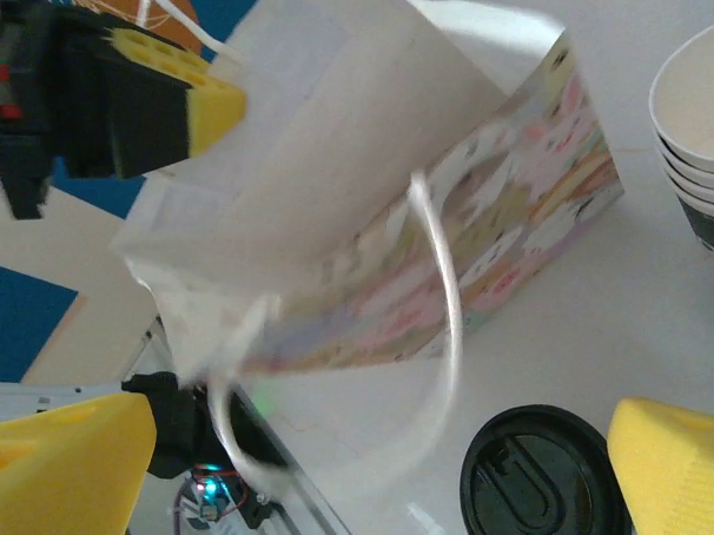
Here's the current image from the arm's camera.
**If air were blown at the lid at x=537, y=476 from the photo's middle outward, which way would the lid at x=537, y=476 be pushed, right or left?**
right

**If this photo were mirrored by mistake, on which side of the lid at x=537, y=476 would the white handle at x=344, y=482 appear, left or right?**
right

